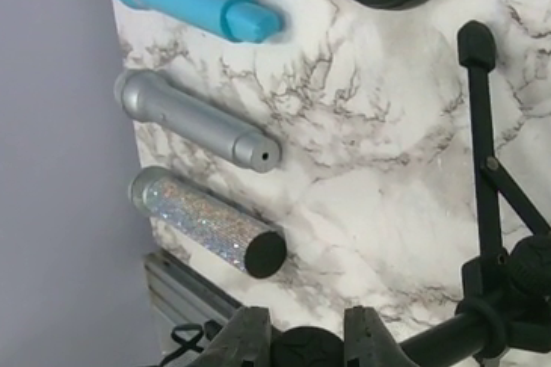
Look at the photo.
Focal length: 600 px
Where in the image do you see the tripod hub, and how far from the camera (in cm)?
x=535, y=277, 19.9 cm
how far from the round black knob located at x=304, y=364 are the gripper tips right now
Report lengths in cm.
1.1 cm
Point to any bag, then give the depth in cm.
The camera can't see the bag from here.
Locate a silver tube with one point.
x=197, y=121
